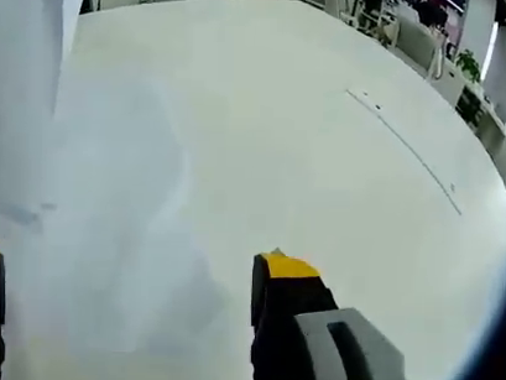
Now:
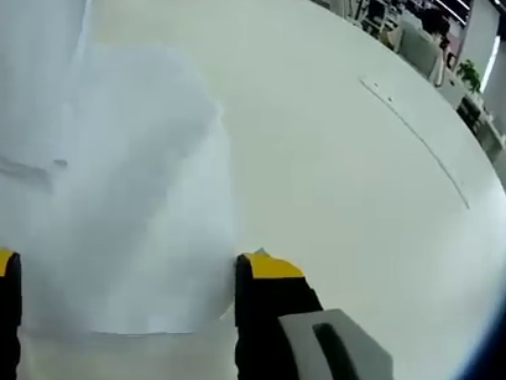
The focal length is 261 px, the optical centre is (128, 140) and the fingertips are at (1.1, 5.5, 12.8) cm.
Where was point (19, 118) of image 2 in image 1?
[12, 161]
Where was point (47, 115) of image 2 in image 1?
[36, 159]
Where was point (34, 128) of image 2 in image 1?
[25, 170]
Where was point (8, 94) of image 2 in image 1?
[1, 139]
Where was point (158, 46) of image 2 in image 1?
[143, 74]
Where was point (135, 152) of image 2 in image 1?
[115, 190]
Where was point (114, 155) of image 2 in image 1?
[96, 193]
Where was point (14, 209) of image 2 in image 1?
[11, 243]
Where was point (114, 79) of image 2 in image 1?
[99, 114]
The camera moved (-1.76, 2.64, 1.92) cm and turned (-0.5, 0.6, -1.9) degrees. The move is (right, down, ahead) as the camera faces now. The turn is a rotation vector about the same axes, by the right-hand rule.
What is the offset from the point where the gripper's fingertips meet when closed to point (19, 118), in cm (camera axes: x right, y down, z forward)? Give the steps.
In image 1: (12, 161)
Lens distortion: too large to triangulate
Depth: about 16.8 cm
Right of the camera: about -7.5 cm
Down from the camera: about -1.6 cm
Offset = (right, down, depth) - fingertips = (-7.5, -1.6, 16.8) - (1.1, 5.5, 12.8) = (-8.6, -7.1, 4.0) cm
Would the fingertips close on that exact spot? no
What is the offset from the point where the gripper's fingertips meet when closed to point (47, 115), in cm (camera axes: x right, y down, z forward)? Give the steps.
In image 1: (36, 159)
Lens distortion: small
With the camera's turn undone = (36, 159) rotated by (0.5, -0.6, 1.9) degrees = (32, 154)
Shift in y = 154 - 115 = 39 px
Pixels from centre = 154 - 140 = 14 px
Depth = (focal length * move down - pixels from centre * move ahead) / shift = (261 * 2.64 - 14 * 1.92) / 39 = (689.04 - 26.88) / 39 = 662.16 / 39 = 17.0 cm
Right of the camera: about -5.5 cm
Down from the camera: about -1.7 cm
Offset = (right, down, depth) - fingertips = (-5.5, -1.7, 17.0) - (1.1, 5.5, 12.8) = (-6.6, -7.2, 4.2) cm
Would the fingertips close on that exact spot? no
